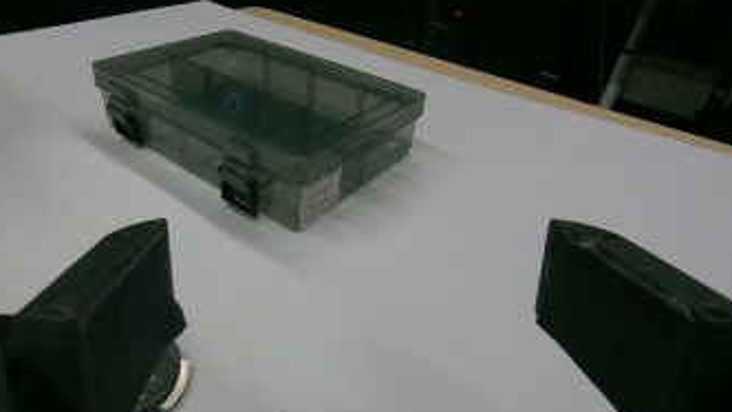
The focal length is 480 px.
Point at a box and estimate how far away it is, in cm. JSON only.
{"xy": [287, 126], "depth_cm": 32.7}
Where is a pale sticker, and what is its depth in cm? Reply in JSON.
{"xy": [323, 190], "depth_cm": 26.9}
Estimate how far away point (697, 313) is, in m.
0.063
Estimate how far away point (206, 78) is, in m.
0.361
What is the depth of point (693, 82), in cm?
134.6
